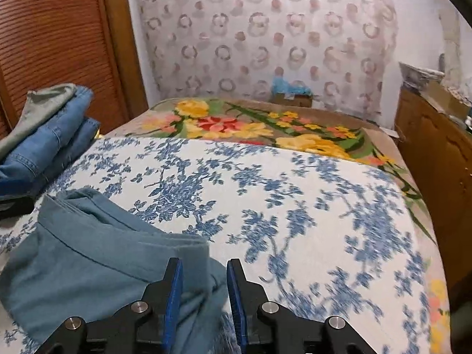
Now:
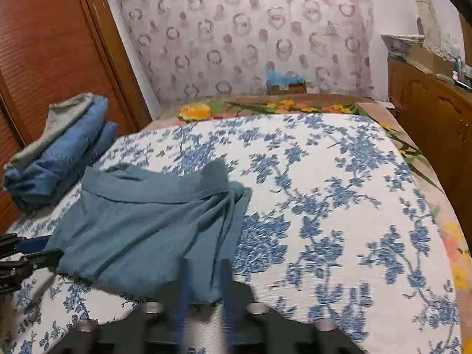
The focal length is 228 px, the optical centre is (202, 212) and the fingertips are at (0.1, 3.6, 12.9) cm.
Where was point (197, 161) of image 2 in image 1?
[177, 205]
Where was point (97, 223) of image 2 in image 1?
[48, 275]
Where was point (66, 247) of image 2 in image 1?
[13, 295]
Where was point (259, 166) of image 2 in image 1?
[253, 234]
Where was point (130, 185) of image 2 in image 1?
[91, 231]
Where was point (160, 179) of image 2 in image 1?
[125, 232]
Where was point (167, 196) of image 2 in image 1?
[130, 265]
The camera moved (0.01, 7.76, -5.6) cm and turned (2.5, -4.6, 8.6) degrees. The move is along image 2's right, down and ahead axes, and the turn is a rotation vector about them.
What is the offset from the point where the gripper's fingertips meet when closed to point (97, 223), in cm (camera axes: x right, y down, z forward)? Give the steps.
In image 1: (48, 275)
Lens distortion: too large to triangulate
Depth ≈ 24.0 cm
Right of the camera ≈ -12.0 cm
Down from the camera ≈ 1.3 cm
Offset = (right, down, depth) - fingertips = (-12.0, 1.3, 24.0) - (0.1, 3.6, 12.9) = (-12.1, -2.3, 11.1) cm
Between the fingers? no
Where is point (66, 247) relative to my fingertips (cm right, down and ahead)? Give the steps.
In image 1: (13, 295)
Lens distortion: too large to triangulate
Depth ≈ 22.2 cm
Right of the camera ≈ -15.4 cm
Down from the camera ≈ 4.0 cm
Offset = (right, down, depth) - fingertips = (-15.4, 4.0, 22.2) - (0.1, 3.6, 12.9) = (-15.5, 0.4, 9.3) cm
Between the fingers? no
